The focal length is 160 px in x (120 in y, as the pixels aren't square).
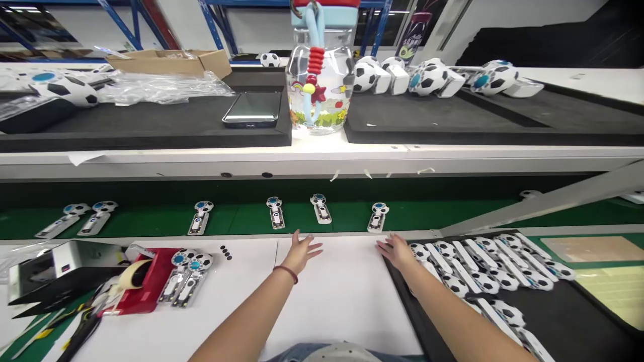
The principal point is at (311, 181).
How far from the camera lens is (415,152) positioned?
21.6 cm

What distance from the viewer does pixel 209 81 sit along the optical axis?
319 mm

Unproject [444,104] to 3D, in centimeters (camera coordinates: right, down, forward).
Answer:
(26.0, -20.1, 31.0)

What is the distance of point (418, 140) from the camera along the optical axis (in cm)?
21.8

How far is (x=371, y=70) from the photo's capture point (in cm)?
32.0

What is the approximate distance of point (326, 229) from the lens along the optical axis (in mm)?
642

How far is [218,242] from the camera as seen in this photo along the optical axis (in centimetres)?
59.4

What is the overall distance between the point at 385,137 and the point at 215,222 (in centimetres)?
73.6

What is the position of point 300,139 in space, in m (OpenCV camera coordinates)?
(-0.016, -0.082, 0.231)

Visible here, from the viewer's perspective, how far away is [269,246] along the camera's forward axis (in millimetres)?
580

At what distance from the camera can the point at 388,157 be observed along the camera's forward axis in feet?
0.707

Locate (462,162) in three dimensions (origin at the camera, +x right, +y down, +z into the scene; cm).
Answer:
(23.8, -4.1, 25.0)

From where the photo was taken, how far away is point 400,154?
21.5cm
